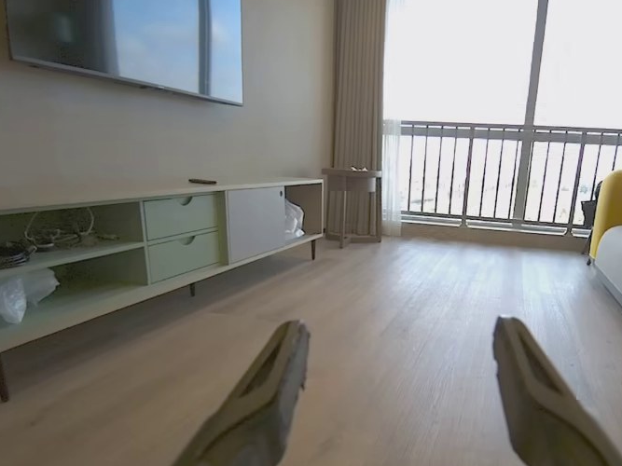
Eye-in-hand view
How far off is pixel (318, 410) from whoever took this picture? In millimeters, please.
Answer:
About 1193mm from the camera.
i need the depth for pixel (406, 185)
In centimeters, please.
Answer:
I'd say 381cm.
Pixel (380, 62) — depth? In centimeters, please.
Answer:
The camera is 350cm from pixel (380, 62).
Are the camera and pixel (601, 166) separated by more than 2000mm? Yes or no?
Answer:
yes
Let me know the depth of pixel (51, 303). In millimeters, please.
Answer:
It's roughly 1471mm from the lens.
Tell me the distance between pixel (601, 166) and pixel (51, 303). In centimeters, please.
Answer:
352cm
